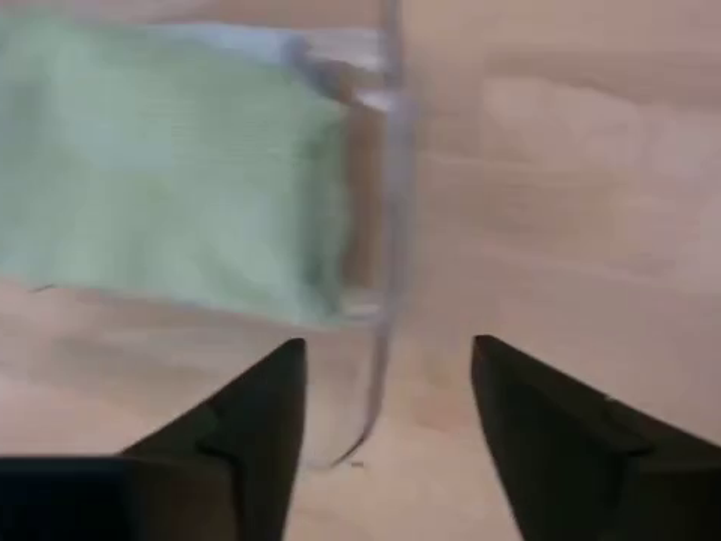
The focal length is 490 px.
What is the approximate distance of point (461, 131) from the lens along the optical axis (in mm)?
222

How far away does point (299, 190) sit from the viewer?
198mm

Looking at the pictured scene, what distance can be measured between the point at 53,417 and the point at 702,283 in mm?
400

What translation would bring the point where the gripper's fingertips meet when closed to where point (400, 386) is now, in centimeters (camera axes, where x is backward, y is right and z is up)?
(-15.0, 1.5, -4.3)

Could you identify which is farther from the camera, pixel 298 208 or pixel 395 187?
pixel 395 187

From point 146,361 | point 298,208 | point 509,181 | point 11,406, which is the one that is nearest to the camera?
point 298,208

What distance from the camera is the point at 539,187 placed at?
219mm

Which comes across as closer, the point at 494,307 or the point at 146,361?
the point at 494,307

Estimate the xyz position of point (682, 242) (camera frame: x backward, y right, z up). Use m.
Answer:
(-0.209, 0.136, 0.012)

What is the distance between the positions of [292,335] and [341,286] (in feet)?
0.154

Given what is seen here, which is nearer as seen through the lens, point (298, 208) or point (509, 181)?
point (298, 208)

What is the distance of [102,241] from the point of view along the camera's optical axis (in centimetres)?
22.0

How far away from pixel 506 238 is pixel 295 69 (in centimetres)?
12.1

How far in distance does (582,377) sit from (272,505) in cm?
19.8

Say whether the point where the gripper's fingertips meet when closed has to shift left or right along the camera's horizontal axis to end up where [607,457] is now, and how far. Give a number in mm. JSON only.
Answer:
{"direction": "right", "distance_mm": 25}

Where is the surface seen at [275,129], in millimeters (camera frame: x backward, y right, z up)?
(-194, -34, 57)

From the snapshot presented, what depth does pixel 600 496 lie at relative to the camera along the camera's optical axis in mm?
63

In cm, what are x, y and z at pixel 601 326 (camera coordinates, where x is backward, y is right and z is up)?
(-22.6, 11.0, -2.6)

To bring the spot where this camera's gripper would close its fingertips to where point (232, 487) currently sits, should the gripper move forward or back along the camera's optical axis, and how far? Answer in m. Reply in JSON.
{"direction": "back", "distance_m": 0.053}

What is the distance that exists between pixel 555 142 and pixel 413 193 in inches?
2.56

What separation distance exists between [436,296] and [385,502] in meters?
0.128

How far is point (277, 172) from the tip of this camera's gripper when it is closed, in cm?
11.3

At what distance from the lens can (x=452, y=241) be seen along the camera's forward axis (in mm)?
234

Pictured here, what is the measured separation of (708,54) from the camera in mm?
192

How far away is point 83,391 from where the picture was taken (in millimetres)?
322

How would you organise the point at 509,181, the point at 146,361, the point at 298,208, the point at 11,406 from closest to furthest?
the point at 298,208 < the point at 509,181 < the point at 146,361 < the point at 11,406

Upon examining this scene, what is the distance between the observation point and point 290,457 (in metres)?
0.087
